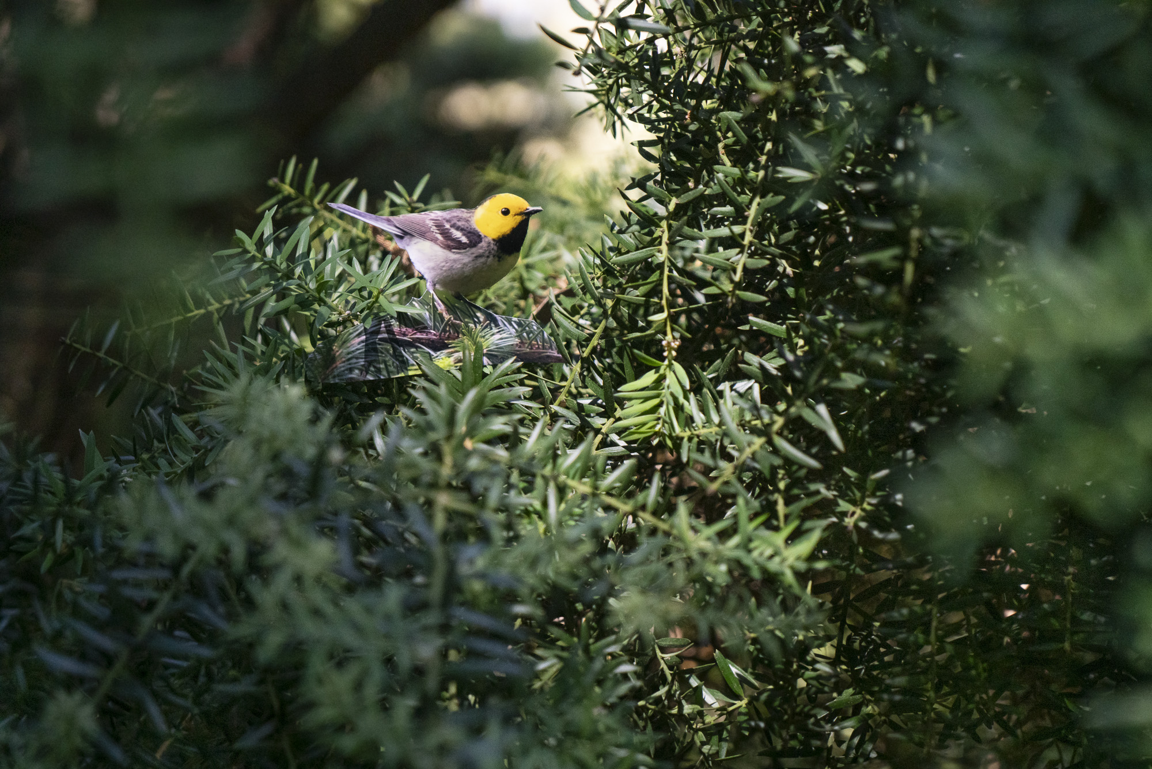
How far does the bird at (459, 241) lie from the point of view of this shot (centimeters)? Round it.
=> 59
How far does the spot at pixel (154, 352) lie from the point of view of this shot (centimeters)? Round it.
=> 44
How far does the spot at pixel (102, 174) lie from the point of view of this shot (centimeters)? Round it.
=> 42
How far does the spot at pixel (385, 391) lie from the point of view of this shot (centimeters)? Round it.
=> 39
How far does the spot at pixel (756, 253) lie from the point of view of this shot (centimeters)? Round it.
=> 37
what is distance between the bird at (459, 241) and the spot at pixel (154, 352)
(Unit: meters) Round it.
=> 0.21
